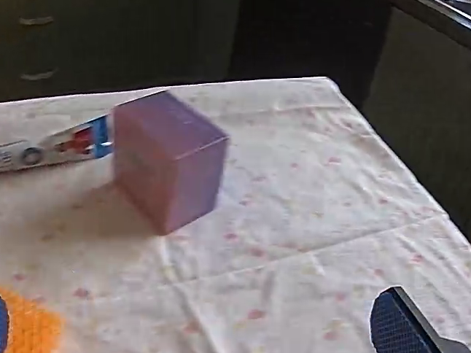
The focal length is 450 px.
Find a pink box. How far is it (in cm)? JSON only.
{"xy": [170, 151], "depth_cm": 30.7}
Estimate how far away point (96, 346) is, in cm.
26.7
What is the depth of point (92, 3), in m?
1.49
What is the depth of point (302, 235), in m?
0.36
